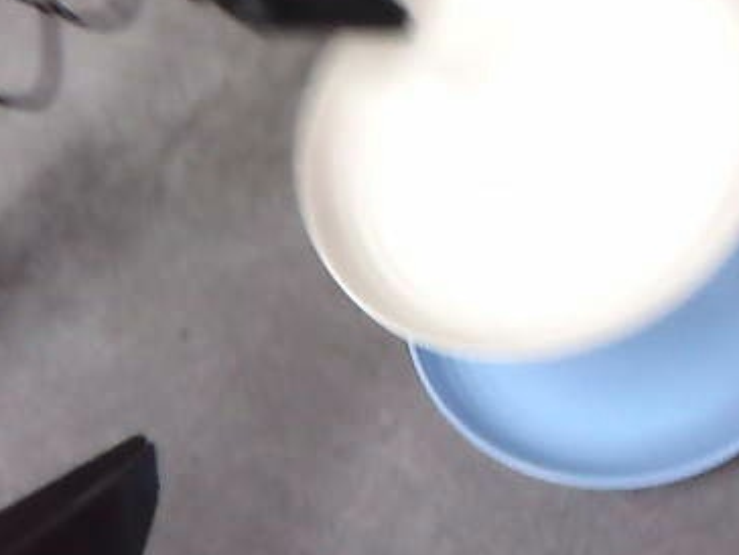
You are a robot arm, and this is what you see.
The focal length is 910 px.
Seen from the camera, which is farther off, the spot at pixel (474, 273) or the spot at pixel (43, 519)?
The spot at pixel (474, 273)
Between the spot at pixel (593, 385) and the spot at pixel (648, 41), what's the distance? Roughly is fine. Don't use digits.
Sixteen centimetres
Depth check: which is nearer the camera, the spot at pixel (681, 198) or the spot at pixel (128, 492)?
The spot at pixel (128, 492)
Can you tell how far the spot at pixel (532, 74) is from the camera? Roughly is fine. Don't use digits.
Thirty-nine centimetres
